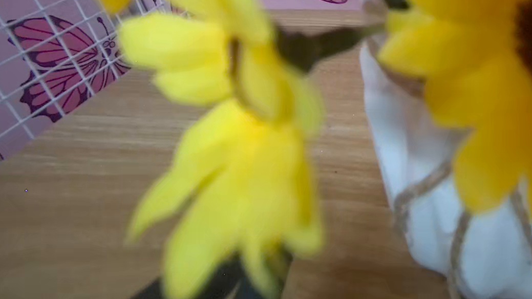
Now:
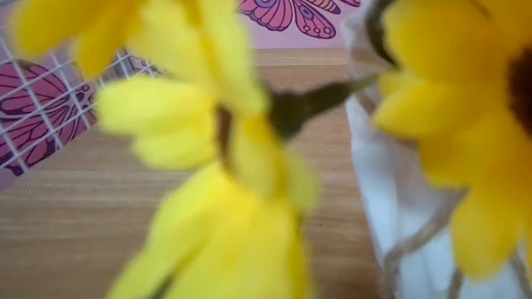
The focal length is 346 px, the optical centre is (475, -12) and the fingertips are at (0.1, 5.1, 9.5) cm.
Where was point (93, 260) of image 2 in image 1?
[128, 194]
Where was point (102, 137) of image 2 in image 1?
[130, 87]
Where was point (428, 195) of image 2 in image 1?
[436, 144]
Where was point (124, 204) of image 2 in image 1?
[153, 147]
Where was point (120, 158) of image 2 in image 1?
[148, 106]
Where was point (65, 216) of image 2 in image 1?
[101, 156]
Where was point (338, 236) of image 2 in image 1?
[351, 183]
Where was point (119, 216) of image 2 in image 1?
[149, 157]
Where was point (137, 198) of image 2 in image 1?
[166, 142]
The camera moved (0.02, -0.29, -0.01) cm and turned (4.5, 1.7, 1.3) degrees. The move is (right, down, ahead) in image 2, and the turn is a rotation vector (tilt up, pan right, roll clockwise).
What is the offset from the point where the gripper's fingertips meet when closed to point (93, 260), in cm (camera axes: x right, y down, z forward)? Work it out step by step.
In image 1: (128, 194)
Lens distortion: small, but non-square pixels can throw off triangulation
Estimated depth ≈ 11.8 cm
Right of the camera ≈ -13.0 cm
Down from the camera ≈ 8.7 cm
From the fingertips = (right, down, depth) − fingertips = (-13.0, 8.7, 11.8) − (0.1, 5.1, 9.5) = (-13.1, 3.6, 2.3) cm
Between the fingers? no
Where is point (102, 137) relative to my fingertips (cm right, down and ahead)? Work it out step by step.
In image 1: (130, 87)
Lens distortion: small
With the camera's turn undone = (130, 87) rotated by (-4.5, -1.7, -1.3) degrees = (102, 129)
Disparity in y = 129 − 137 = -8 px, too small to triangulate
Estimated depth ≈ 16.8 cm
Right of the camera ≈ -18.2 cm
Down from the camera ≈ 6.8 cm
From the fingertips = (right, down, depth) − fingertips = (-18.2, 6.8, 16.8) − (0.1, 5.1, 9.5) = (-18.3, 1.7, 7.3) cm
Between the fingers? no
